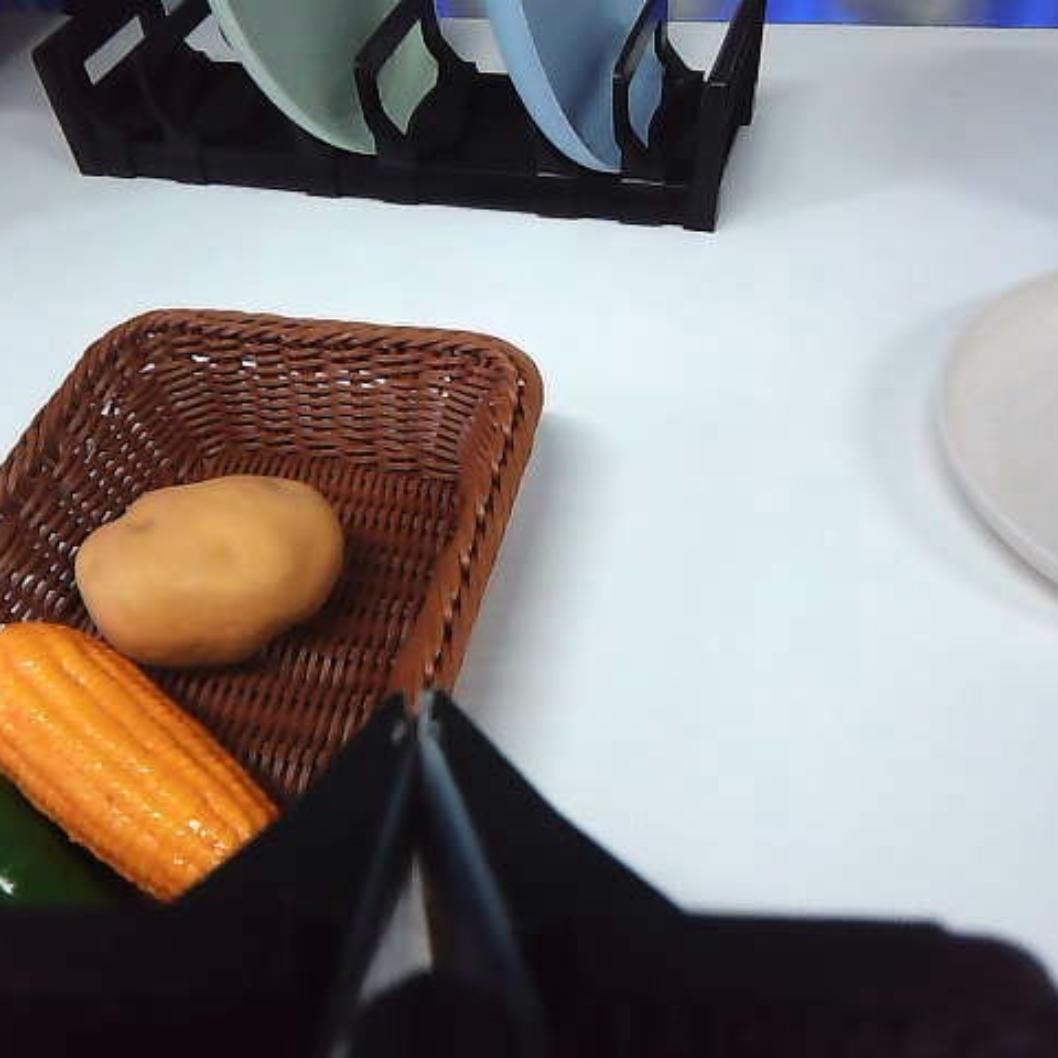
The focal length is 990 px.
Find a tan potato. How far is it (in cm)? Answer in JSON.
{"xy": [208, 567], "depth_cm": 32.8}
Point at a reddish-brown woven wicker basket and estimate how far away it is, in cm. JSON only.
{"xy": [472, 472], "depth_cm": 36.9}
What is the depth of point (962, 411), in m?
0.404
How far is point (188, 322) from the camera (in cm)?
42.3
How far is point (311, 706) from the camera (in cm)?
35.5
